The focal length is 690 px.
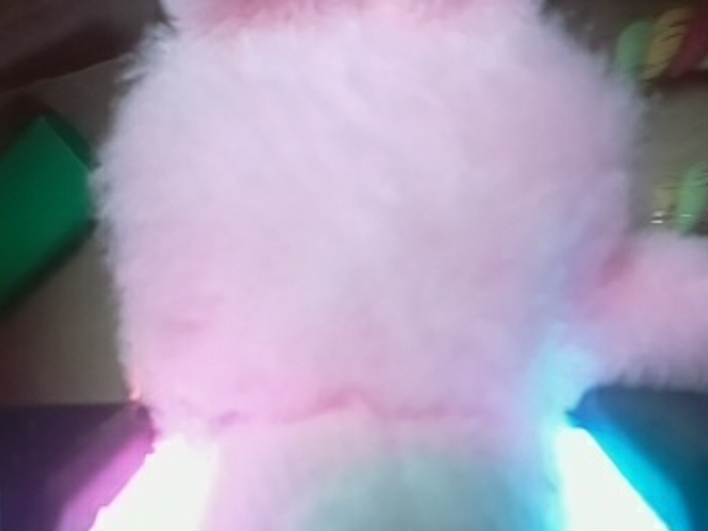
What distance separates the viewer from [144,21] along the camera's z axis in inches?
7.78

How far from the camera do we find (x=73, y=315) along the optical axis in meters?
0.20

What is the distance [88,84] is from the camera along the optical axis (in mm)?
200

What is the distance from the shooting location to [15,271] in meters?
0.20

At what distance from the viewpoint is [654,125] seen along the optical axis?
0.628 feet

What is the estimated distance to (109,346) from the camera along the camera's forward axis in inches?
7.90

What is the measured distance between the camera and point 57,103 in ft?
0.66

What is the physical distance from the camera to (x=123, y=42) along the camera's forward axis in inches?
7.84

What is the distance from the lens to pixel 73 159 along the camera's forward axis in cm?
19.5
